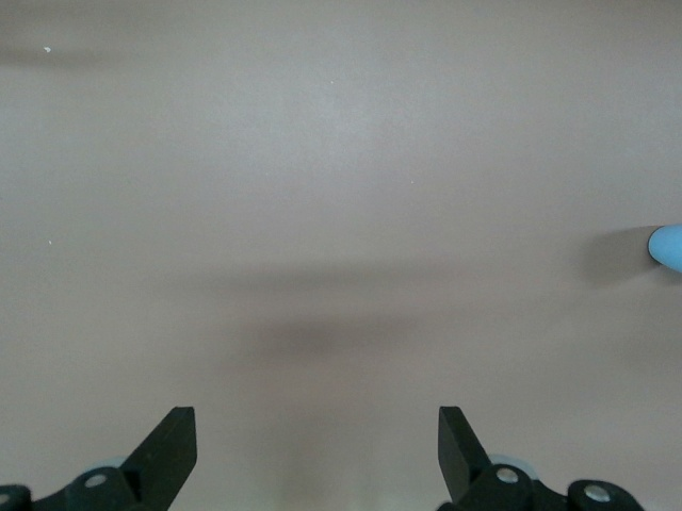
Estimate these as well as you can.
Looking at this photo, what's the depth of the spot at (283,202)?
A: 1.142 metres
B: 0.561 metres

B

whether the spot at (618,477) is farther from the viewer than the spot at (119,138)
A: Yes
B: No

A

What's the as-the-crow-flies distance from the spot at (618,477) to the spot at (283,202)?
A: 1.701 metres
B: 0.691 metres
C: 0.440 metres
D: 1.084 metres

B

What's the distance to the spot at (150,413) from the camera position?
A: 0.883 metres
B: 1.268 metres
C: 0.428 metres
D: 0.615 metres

D

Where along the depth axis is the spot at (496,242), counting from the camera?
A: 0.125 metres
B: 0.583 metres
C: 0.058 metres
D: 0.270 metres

B

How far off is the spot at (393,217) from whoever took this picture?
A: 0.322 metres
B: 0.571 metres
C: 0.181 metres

B

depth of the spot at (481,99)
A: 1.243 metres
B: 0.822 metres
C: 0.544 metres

C

